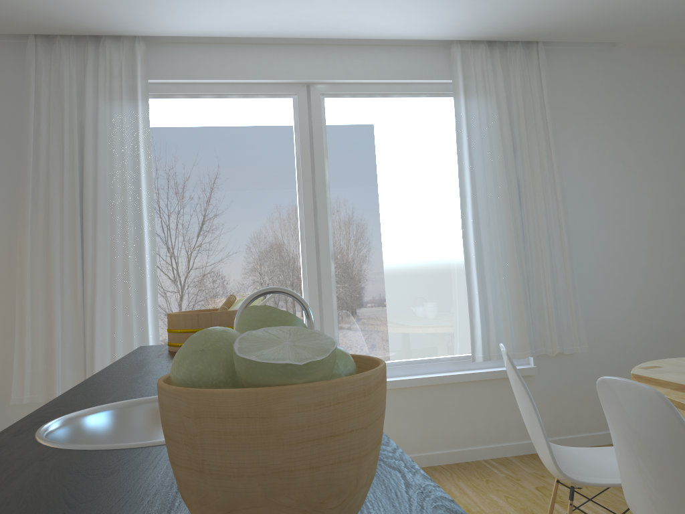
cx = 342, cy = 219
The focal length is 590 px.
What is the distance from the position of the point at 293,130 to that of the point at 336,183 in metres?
0.44

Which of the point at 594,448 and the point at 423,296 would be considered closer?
the point at 594,448

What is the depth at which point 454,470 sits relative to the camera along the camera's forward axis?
11.6ft

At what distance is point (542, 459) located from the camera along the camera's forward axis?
2.05 meters

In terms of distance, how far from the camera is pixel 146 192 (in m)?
3.51

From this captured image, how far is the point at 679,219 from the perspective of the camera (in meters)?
4.17

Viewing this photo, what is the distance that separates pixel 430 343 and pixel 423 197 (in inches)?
37.5

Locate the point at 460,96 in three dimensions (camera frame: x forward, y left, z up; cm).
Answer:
(393, -78, 82)

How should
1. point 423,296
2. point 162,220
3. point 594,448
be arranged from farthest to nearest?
point 423,296
point 162,220
point 594,448

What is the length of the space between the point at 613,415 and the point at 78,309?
2.85 m

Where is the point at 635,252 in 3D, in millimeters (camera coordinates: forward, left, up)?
(4080, -2021, -227)

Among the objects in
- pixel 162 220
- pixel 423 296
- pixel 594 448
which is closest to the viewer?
pixel 594 448

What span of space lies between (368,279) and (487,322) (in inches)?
31.6

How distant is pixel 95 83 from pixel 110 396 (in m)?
2.71

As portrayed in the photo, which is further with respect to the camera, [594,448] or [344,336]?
[344,336]

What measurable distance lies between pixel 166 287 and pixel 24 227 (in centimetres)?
85

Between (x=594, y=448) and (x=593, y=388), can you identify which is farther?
(x=593, y=388)

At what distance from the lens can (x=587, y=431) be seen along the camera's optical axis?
12.7 ft

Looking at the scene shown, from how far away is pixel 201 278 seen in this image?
364 centimetres

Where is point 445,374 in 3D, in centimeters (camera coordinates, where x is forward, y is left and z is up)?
(373, -65, -97)

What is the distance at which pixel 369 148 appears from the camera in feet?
12.9

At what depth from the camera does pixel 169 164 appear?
3.68 metres

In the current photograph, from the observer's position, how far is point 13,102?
347 cm
